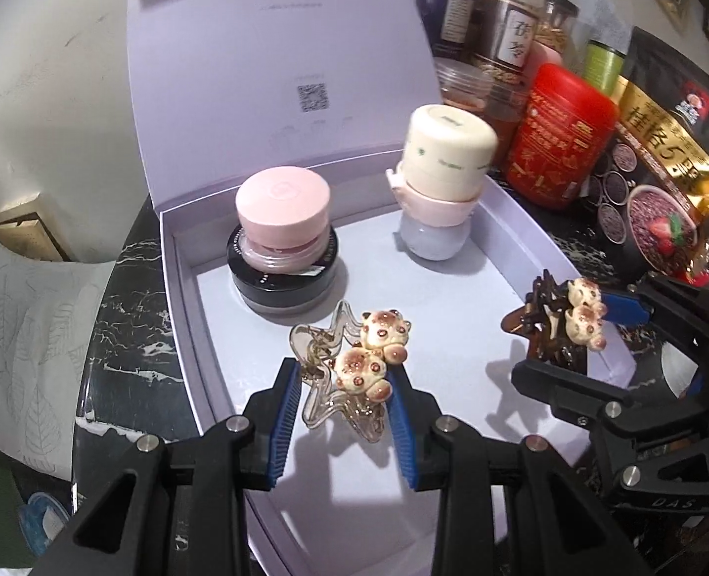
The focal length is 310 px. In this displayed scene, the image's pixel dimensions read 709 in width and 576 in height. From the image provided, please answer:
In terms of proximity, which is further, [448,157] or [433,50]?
[433,50]

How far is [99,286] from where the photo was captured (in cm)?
46.6

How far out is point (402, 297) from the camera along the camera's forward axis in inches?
7.80

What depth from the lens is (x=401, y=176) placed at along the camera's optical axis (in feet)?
0.586

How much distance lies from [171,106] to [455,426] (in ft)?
0.674

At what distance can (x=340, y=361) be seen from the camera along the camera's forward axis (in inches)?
4.02

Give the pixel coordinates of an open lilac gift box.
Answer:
(190, 314)

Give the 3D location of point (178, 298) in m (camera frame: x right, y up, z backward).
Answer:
(-0.088, -0.006, -0.134)

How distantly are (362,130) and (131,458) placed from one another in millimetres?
209

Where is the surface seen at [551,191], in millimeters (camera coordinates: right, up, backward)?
(211, 101, -262)

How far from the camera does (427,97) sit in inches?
7.74

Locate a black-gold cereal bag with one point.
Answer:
[659, 165]

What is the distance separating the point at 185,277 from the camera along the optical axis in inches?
6.50

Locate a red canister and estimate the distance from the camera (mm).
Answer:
[563,136], 214 mm

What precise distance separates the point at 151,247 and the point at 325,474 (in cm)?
20.7

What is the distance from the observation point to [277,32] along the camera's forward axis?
13.9 cm

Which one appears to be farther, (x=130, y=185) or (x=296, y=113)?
(x=130, y=185)

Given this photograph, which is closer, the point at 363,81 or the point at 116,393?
the point at 116,393

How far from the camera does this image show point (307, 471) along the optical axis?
134mm

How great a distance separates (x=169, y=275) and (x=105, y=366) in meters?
0.093

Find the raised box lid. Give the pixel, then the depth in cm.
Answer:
(274, 66), 14.7 cm
